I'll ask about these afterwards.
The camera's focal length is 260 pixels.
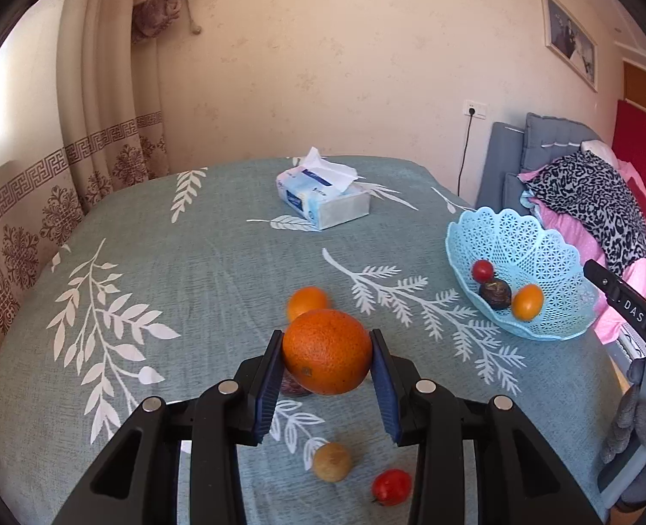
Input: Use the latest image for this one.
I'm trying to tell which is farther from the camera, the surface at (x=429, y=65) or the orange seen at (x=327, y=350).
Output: surface at (x=429, y=65)
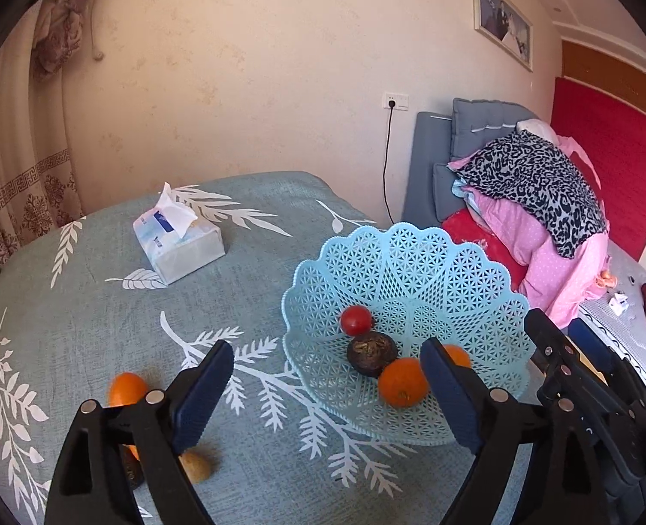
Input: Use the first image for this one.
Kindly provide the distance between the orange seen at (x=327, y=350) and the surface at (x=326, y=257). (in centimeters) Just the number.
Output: 22.1
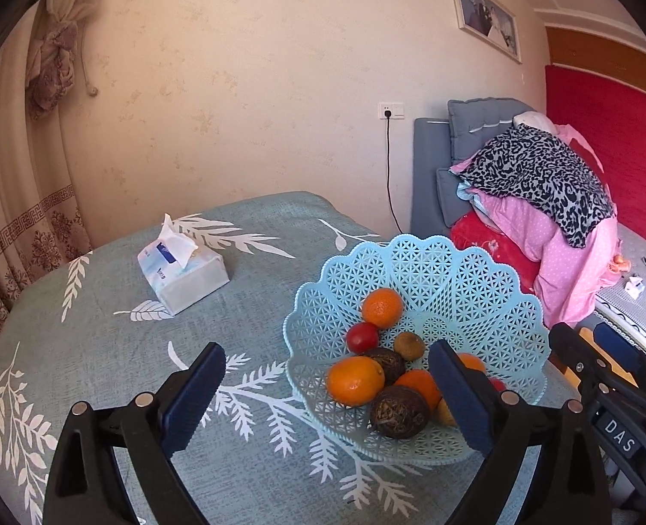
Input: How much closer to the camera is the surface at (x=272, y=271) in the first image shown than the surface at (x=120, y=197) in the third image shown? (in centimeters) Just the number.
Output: 52.3
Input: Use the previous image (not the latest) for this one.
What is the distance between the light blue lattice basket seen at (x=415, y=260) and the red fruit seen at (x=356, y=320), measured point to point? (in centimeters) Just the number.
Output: 10.1
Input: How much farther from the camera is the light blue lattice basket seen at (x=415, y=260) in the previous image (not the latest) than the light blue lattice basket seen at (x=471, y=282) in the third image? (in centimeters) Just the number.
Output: 3.9
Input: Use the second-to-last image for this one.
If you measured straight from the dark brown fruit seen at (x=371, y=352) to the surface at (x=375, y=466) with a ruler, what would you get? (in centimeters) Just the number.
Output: 9.1
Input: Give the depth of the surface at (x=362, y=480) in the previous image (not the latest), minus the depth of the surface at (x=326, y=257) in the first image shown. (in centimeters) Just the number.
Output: -17.8
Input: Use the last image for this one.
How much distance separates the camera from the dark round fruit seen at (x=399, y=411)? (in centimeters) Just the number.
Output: 13.8
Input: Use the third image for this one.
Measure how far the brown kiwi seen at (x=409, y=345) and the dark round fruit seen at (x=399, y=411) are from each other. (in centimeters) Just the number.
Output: 7.4
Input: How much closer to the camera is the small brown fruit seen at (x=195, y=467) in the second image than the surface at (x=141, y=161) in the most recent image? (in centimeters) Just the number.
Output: 68.7
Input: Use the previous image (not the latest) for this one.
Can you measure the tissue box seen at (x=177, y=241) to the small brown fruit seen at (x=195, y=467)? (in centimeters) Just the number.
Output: 23.0
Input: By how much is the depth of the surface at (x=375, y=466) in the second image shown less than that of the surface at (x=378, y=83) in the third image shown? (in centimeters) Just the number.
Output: 94.9
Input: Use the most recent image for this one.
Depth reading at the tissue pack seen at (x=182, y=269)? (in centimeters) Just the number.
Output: 27.4
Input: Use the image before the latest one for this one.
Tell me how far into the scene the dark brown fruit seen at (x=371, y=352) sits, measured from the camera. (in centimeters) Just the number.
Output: 19.7
